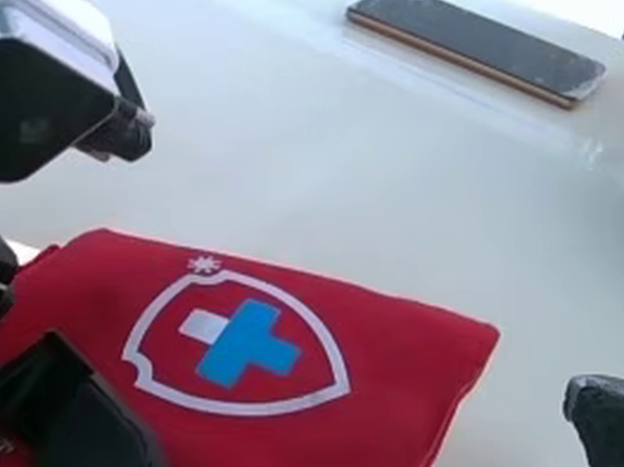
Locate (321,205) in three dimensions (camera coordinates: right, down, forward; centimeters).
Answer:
(0.3, -1.2, 43.4)

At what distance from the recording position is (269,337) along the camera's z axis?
10.67 inches

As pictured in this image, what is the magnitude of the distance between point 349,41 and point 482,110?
9.9 centimetres

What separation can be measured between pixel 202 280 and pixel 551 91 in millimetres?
359

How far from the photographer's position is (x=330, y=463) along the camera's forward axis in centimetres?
23.9

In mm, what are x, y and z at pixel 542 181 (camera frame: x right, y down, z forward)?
(115, -25, 502)

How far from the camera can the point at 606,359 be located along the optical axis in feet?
1.272

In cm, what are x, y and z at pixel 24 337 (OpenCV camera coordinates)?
(-8.3, 3.0, 25.8)

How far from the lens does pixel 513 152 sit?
522mm

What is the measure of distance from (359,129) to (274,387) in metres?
0.272

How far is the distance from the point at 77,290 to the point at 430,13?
426mm

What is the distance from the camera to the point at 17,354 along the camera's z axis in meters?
0.246

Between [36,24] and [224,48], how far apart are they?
1.155 feet

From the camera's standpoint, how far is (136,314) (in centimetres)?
27.0

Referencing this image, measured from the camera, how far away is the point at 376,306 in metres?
0.288

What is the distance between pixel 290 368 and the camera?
264 millimetres

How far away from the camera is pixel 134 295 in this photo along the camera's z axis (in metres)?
0.275
